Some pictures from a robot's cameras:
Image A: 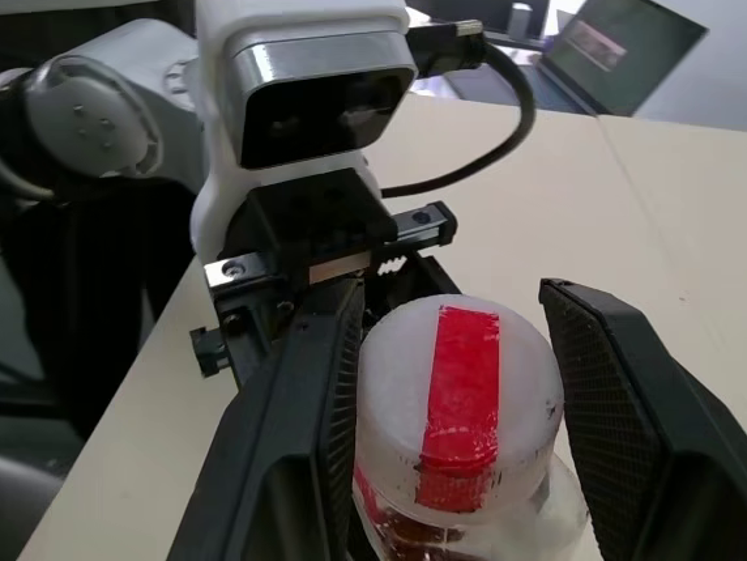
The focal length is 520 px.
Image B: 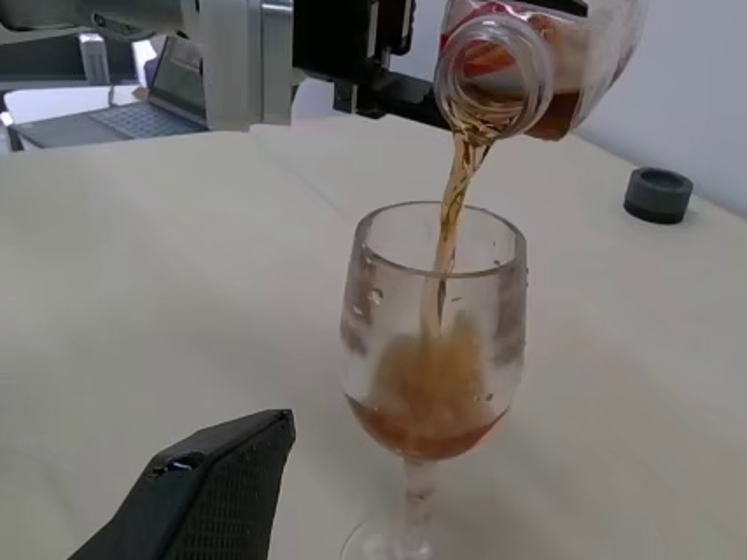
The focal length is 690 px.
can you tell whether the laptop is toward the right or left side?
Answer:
left
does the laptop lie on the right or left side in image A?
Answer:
right
